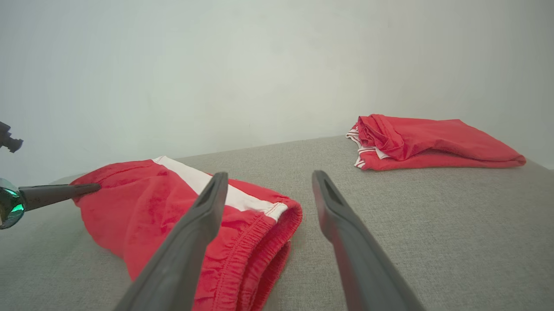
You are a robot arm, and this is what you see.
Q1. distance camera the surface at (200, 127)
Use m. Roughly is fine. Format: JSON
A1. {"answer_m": 0.65}

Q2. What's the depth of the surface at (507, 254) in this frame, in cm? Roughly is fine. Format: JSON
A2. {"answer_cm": 18}

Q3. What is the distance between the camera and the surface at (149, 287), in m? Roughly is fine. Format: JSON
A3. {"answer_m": 0.05}

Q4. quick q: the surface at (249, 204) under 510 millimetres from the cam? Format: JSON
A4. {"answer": true}

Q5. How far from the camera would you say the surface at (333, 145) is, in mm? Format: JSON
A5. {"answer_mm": 413}

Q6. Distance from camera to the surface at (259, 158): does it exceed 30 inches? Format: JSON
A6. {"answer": false}

